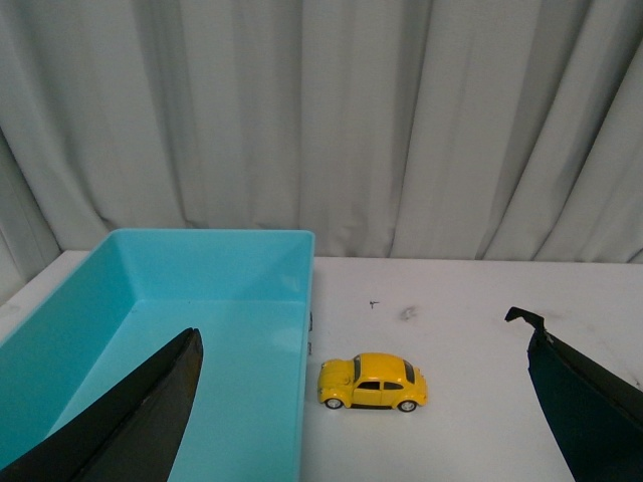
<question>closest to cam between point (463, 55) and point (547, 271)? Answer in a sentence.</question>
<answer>Of point (463, 55) and point (547, 271), the lower depth value goes to point (463, 55).</answer>
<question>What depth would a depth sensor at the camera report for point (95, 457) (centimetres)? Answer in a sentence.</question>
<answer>The image puts point (95, 457) at a depth of 6.1cm.</answer>
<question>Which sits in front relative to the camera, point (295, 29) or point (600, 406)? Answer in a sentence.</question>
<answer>Of point (295, 29) and point (600, 406), the shallower in depth is point (600, 406).</answer>
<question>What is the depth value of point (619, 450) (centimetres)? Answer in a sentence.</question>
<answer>From the look of it, point (619, 450) is 7.3cm from the camera.</answer>
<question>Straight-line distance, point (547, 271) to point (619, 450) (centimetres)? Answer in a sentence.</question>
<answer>Point (619, 450) lies at a distance from point (547, 271) of about 58.6cm.</answer>
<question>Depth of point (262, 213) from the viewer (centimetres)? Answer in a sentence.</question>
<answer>Looking through the camera, point (262, 213) is about 56.0cm away.</answer>
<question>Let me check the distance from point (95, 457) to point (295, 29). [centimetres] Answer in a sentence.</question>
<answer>From point (95, 457) to point (295, 29) it is 45.8cm.</answer>
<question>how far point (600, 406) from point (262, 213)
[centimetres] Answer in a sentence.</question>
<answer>The segment joining point (600, 406) and point (262, 213) has a length of 50.8cm.</answer>
